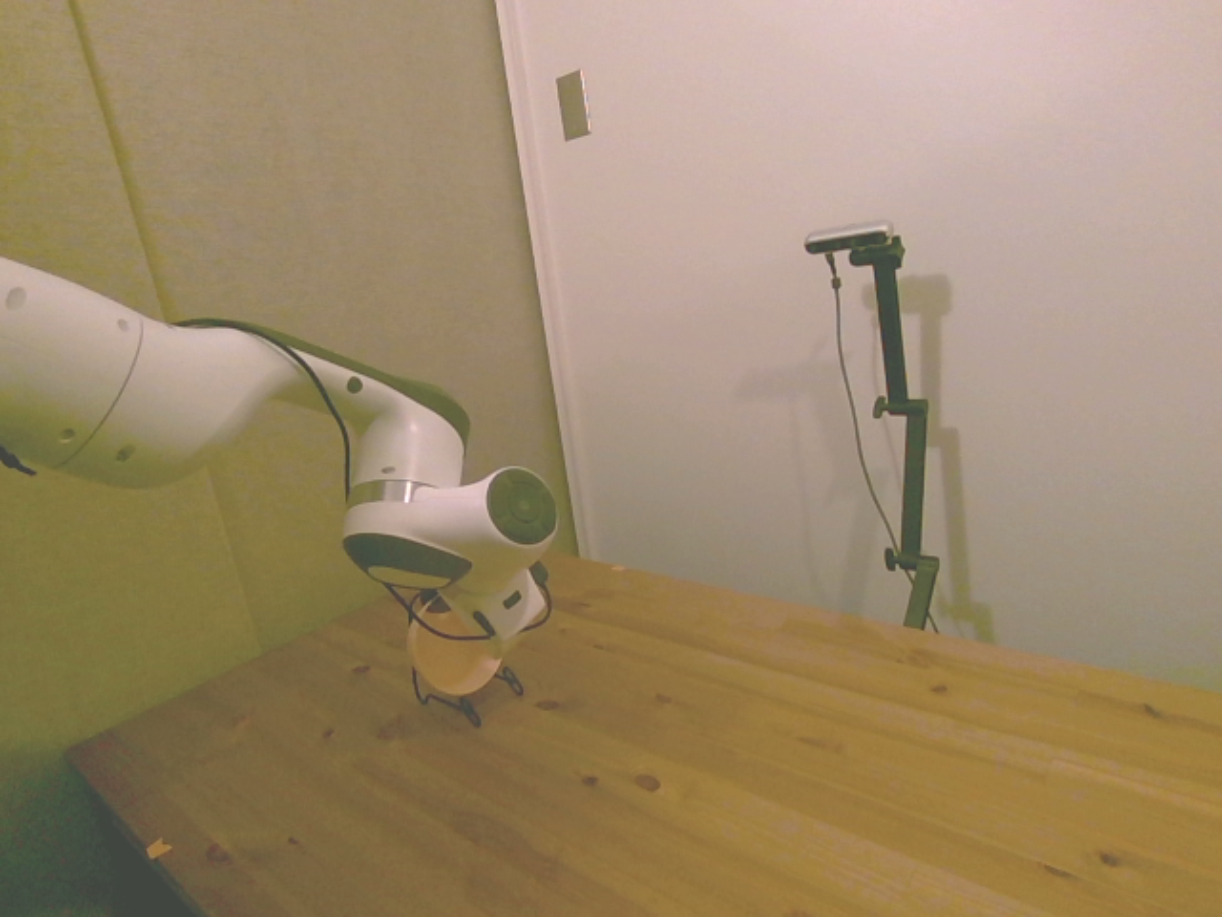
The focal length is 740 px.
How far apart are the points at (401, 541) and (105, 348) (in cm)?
25.3
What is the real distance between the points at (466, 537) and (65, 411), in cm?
29.0
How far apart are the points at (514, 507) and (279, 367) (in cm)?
20.9
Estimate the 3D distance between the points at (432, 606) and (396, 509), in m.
0.301
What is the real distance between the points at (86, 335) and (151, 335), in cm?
4.0
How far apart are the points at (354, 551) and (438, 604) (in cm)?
26.3
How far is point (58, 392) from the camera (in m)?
0.413
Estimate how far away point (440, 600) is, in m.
0.855
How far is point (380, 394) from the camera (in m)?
0.637
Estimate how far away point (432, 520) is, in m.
0.615
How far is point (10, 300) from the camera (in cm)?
39.7
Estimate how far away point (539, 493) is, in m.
0.644
